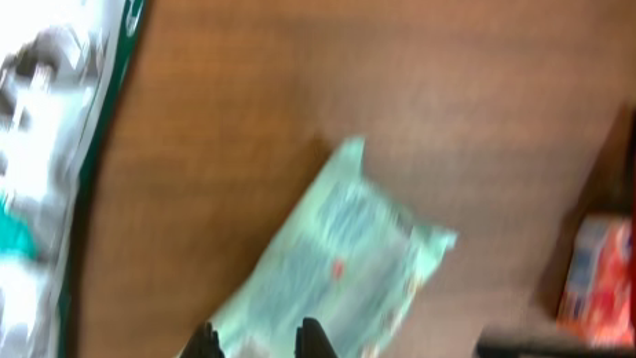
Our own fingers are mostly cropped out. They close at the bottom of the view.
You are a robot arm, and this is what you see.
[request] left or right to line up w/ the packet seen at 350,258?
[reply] Right.
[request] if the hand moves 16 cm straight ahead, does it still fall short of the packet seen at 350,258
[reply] No.
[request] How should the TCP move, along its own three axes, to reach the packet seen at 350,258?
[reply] Right by 3.4 cm, down by 3.6 cm, forward by 8.4 cm.
